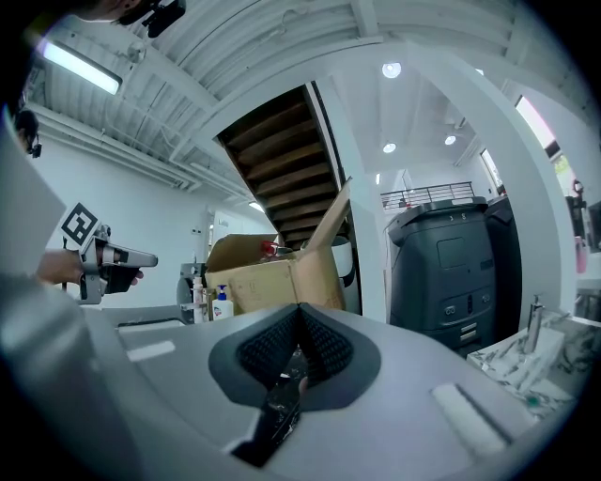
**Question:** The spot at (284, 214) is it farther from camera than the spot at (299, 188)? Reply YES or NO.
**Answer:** YES

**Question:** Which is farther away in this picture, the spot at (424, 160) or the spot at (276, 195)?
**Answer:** The spot at (424, 160), it's more distant.

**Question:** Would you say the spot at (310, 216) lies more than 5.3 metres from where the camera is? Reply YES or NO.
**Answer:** NO

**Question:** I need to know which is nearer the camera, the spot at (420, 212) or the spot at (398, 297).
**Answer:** The spot at (420, 212).

